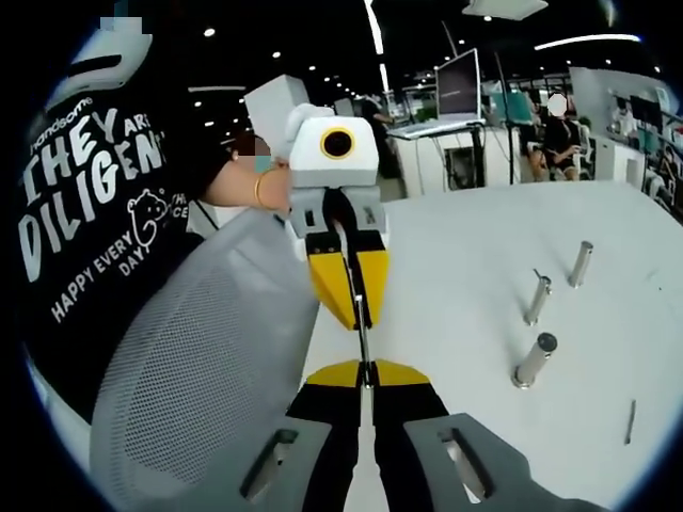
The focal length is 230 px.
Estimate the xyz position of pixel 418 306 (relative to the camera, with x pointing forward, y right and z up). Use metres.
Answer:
(0.270, 0.078, -0.057)

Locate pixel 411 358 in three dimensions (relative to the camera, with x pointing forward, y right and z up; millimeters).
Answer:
(214, 57, -101)

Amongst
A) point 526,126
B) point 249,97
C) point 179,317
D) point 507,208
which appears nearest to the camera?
point 179,317

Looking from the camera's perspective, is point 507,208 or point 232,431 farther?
point 507,208

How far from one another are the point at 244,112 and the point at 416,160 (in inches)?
154.05

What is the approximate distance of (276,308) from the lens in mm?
294

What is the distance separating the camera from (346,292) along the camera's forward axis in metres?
0.123

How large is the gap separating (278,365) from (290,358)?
22 mm

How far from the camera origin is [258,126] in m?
3.512

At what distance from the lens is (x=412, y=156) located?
1774 millimetres

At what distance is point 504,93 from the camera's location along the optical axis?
1035 millimetres

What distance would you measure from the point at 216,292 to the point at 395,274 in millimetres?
247

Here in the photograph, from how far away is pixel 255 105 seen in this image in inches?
128.04

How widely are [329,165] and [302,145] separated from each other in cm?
2.8

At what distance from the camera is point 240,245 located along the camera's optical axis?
0.284m

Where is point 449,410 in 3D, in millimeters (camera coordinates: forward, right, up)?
(156, 83, -132)

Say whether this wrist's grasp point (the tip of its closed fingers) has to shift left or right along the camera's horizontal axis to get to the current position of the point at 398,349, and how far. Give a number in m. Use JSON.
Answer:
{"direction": "right", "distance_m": 0.042}

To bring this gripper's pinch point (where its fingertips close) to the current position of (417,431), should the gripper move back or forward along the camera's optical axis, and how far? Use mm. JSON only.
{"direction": "back", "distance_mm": 76}

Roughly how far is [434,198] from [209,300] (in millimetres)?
516

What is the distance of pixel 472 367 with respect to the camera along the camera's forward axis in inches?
7.23

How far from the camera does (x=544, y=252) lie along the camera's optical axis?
27.0cm

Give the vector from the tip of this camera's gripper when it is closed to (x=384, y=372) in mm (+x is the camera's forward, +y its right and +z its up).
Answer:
(-30, 9, 10)

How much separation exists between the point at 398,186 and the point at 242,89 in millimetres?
3562

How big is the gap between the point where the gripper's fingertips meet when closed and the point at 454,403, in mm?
113

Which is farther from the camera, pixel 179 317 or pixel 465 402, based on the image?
pixel 179 317

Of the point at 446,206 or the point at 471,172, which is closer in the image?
the point at 446,206

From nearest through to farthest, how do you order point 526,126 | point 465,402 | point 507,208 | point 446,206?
point 465,402, point 507,208, point 446,206, point 526,126
